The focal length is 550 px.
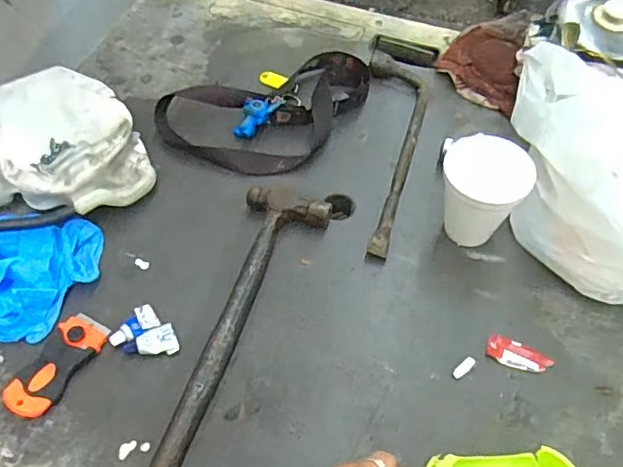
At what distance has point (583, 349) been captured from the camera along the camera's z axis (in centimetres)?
48.1

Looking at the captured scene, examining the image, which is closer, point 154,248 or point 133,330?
point 133,330

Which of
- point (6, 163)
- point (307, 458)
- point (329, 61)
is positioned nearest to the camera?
point (307, 458)

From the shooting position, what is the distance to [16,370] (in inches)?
19.17

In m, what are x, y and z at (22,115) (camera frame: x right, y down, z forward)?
(-0.296, -0.121, 0.560)

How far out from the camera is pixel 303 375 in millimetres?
478

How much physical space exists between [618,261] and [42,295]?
50.3 centimetres

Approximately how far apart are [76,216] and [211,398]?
9.25 inches

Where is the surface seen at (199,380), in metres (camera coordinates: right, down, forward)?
(-0.092, 0.122, 0.451)

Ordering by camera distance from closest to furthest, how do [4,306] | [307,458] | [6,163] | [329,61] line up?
[307,458] < [4,306] < [6,163] < [329,61]

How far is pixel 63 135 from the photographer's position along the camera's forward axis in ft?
1.90

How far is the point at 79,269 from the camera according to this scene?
1.718ft

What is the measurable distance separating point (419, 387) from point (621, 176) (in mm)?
238

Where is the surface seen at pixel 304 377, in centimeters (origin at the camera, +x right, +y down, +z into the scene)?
(-0.6, 12.6, 47.8)

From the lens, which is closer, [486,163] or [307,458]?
[307,458]

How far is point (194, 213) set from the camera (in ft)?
1.90

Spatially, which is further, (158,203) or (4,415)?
(158,203)

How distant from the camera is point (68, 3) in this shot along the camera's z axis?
115.6 cm

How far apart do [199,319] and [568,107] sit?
0.38 metres

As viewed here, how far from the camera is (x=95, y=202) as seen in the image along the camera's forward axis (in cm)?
55.0

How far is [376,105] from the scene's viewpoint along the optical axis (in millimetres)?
671

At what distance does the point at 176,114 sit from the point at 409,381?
1.314ft

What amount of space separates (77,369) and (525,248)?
0.43 metres
